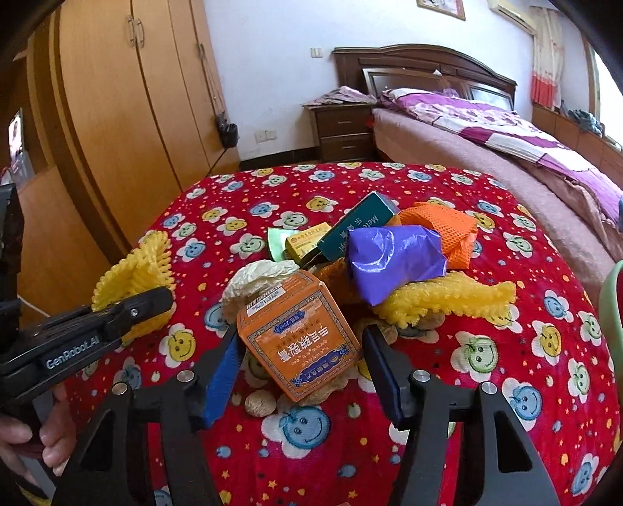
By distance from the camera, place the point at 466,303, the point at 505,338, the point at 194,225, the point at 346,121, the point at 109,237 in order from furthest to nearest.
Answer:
the point at 346,121 → the point at 109,237 → the point at 194,225 → the point at 505,338 → the point at 466,303

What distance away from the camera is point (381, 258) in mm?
106

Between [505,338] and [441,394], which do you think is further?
[505,338]

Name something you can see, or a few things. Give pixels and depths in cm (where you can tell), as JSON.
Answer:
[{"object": "bed", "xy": [506, 148]}, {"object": "wooden wardrobe", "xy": [117, 129]}, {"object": "orange carton", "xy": [300, 335], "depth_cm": 10.2}, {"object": "orange net", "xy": [444, 230]}, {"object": "small yellow box", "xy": [308, 243]}, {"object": "dark nightstand", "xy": [343, 132], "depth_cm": 148.3}]

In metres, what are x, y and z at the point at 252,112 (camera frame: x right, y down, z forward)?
(-0.429, -1.217, 1.592)

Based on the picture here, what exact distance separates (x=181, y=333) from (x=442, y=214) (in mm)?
240

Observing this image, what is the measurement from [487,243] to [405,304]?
0.551 ft

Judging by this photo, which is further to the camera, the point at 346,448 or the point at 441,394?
the point at 346,448

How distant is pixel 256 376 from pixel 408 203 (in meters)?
0.243

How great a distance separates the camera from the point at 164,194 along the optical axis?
684mm

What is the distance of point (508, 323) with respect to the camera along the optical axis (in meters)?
0.128

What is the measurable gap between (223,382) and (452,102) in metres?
1.984

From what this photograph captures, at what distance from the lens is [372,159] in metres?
1.613

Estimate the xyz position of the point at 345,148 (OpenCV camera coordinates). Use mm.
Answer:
(277, -842, 1560)

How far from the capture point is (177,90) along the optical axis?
0.727 m

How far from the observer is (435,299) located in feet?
0.332

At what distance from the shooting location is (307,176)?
345mm

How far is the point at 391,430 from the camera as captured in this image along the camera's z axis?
0.103 metres
